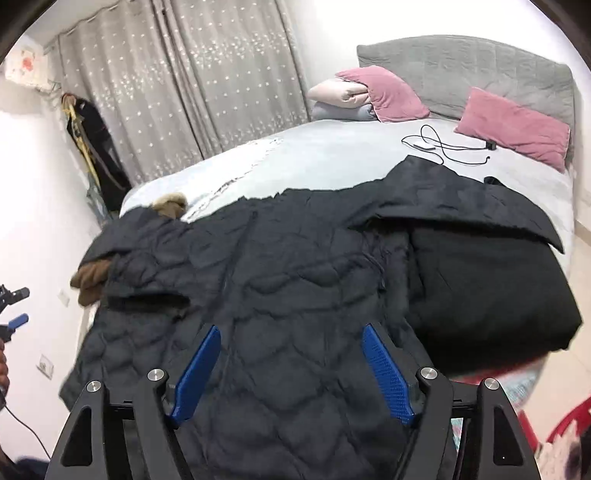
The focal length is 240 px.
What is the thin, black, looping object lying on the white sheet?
A cable
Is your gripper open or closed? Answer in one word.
Open
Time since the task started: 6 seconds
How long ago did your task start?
6 seconds
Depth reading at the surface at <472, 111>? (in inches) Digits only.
33.3
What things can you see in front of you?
Bed, pillows, dark jacket, cable, curtains, hanging bag
